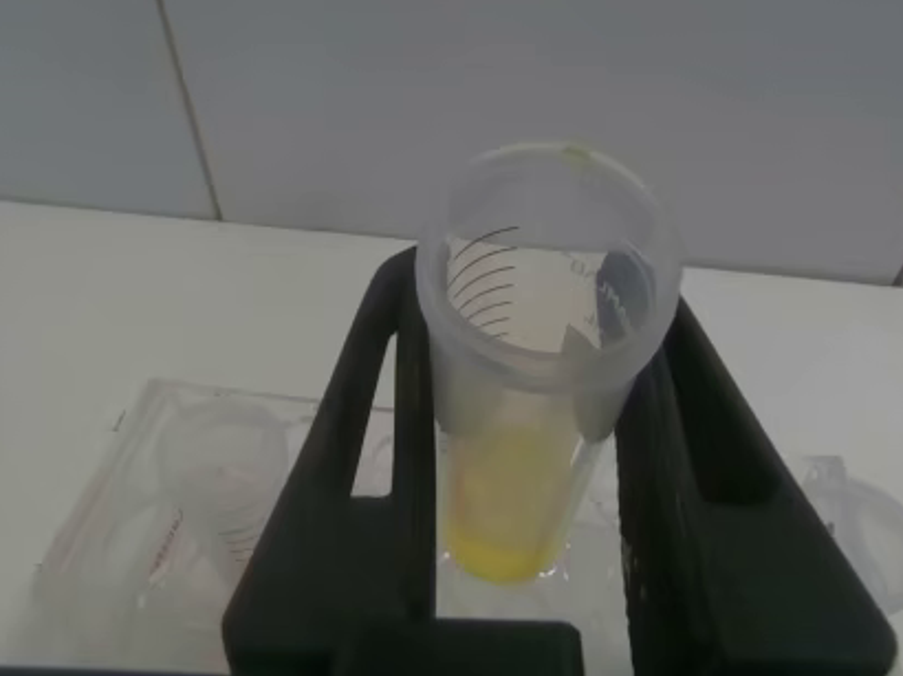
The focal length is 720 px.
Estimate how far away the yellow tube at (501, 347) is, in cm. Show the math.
Actual size ≈ 3.1 cm
Endpoints: (421, 308), (622, 406)
Size in the image = √((622 − 421)² + (406 − 308)²) = 224 px
Depth = focal length × actual size ÷ size in the image = 720 × 3.1 ÷ 224 = 10.0 cm
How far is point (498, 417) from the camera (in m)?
0.101
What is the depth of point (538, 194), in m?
0.113
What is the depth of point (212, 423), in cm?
33.9
